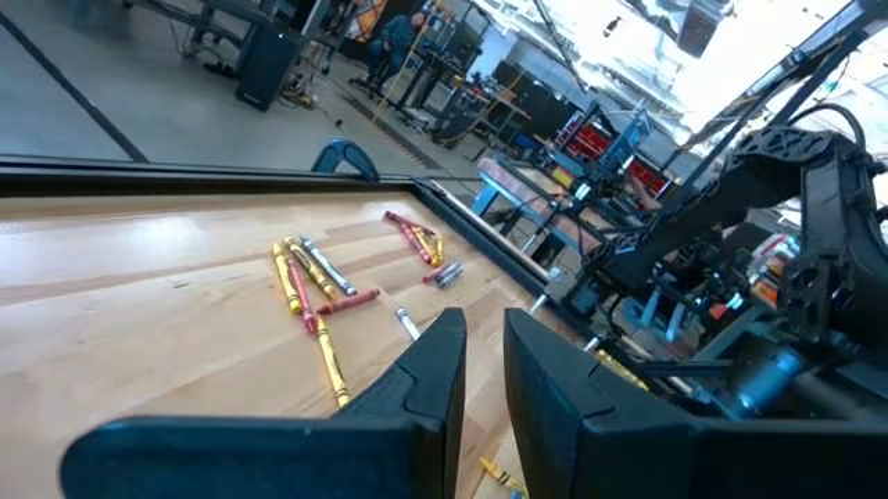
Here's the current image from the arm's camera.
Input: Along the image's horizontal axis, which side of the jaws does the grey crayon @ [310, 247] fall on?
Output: left
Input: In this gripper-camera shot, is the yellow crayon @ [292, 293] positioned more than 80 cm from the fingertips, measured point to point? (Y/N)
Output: N
